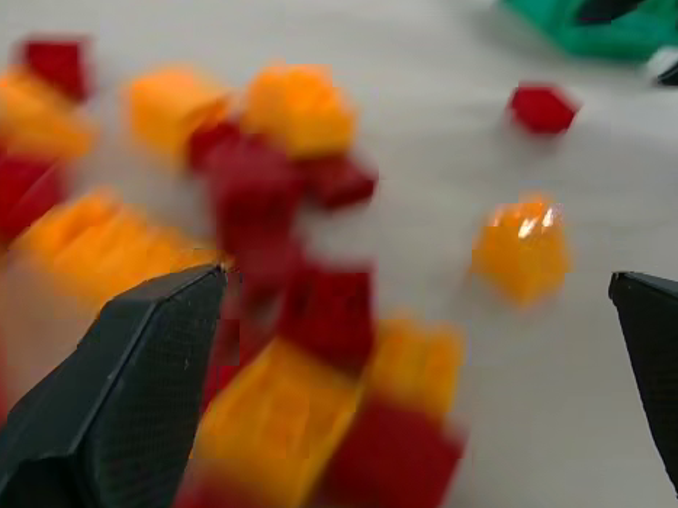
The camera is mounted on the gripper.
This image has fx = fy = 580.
Operator: How far is pixel x=279, y=476 away from pixel x=410, y=433?
[1] 0.3 inches
[2] 1.4 inches
[3] 0.5 inches
[4] 0.9 inches
Robot: 2
Operator: How far away does pixel x=89, y=285 sit from the point where this was shot?
[1] 6.7 inches
[2] 12.9 inches
Robot: 1
Operator: Seen from the camera, which is farther off, pixel x=288, y=343 or pixel x=279, y=476?
[1] pixel x=279, y=476
[2] pixel x=288, y=343
Robot: 2
Operator: What's the depth to pixel x=373, y=215?
[1] 9.6 inches
[2] 19.9 inches
Robot: 1
Operator: which is deeper pixel x=273, y=436 or pixel x=536, y=140
[1] pixel x=273, y=436
[2] pixel x=536, y=140
Robot: 2
